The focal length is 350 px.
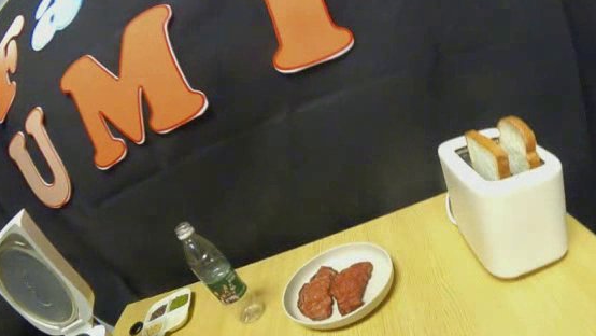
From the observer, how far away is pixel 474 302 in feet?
1.140

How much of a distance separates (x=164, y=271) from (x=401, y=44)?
0.824 metres

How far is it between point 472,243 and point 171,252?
0.704 metres

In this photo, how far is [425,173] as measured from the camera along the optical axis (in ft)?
2.244

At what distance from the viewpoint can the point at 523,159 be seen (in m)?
0.330

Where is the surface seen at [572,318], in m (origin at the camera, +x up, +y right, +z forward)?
(-0.181, 0.272, 0.240)

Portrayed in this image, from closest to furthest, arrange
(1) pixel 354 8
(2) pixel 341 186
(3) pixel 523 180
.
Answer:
(3) pixel 523 180 < (1) pixel 354 8 < (2) pixel 341 186

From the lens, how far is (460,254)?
0.448 metres

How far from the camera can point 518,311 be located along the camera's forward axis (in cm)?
29.6

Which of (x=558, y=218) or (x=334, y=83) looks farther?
(x=334, y=83)

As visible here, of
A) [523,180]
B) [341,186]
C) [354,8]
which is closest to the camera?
[523,180]

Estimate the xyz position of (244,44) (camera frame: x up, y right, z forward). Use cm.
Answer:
(26.7, -12.1, 63.6)

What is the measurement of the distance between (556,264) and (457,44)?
1.635ft

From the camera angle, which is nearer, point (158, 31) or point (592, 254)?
point (592, 254)

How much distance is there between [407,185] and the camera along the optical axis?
0.698 metres

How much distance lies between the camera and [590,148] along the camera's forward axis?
1.974 feet

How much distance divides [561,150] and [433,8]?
47.7 cm

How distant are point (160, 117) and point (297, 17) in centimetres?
35.4

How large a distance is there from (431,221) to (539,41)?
497 millimetres

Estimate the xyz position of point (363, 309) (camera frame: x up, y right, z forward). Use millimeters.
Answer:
(-210, 75, 414)

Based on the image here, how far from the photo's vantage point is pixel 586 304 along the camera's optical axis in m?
0.244

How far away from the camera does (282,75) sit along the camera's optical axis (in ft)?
2.126

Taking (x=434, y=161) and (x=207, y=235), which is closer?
(x=434, y=161)
